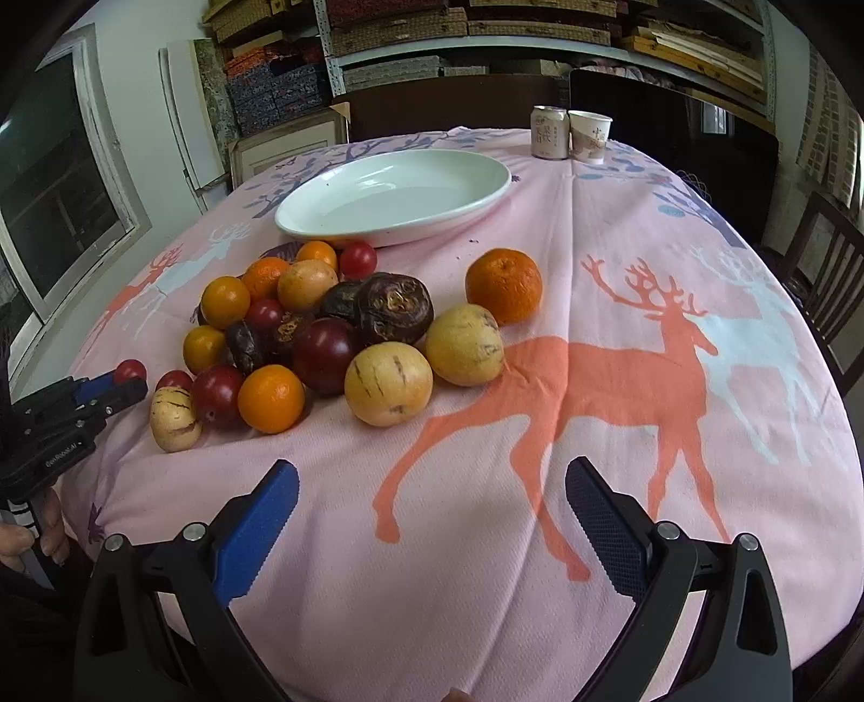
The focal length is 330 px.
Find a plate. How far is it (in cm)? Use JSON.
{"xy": [415, 193], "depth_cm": 35.2}
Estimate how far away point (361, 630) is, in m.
0.094
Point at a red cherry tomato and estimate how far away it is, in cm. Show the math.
Pixel: (358, 262)
Edges: (339, 260), (377, 260)
Size in the image = 377 − 339 = 38 px
Physical size ≈ 3.0 cm
Depth = focal length × physical size / size in the image = 330 × 3.0 / 38 = 26.1 cm
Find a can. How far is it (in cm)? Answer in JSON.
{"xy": [550, 122], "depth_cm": 39.1}
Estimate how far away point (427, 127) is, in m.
1.054
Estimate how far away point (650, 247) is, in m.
0.239
